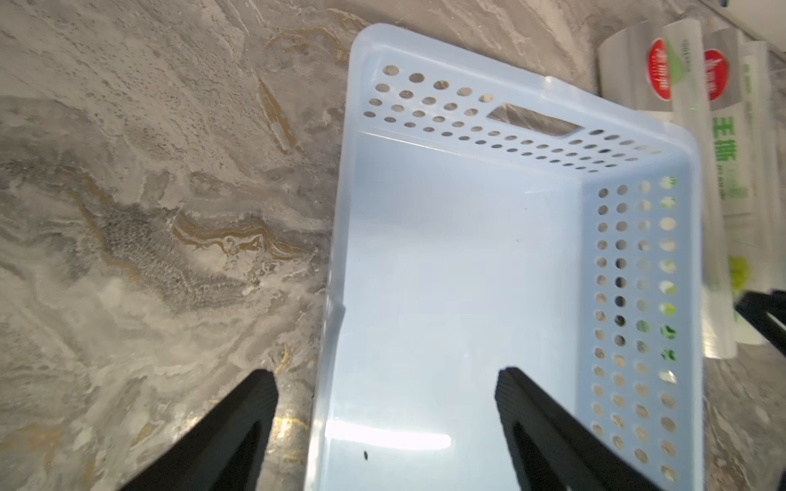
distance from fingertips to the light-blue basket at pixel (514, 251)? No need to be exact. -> Something like 18 cm.
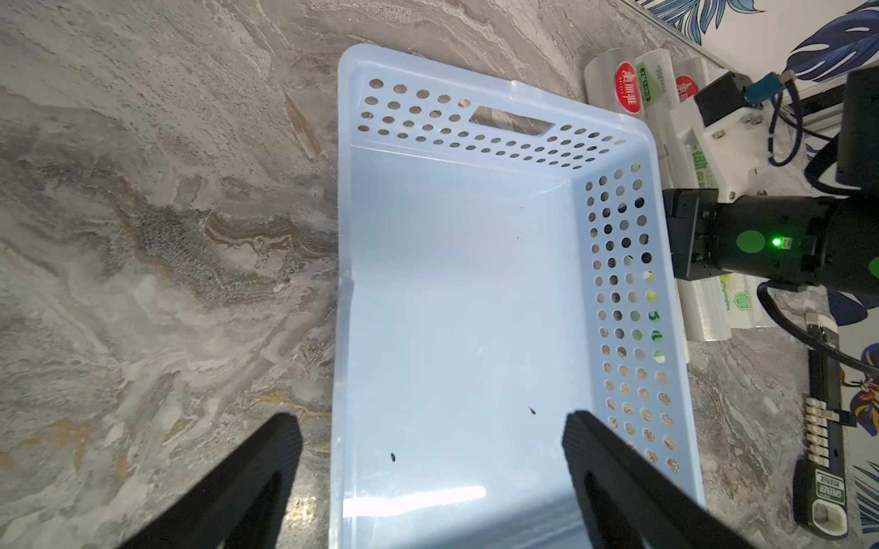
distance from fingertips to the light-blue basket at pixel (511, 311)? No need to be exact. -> Something like 19 cm.
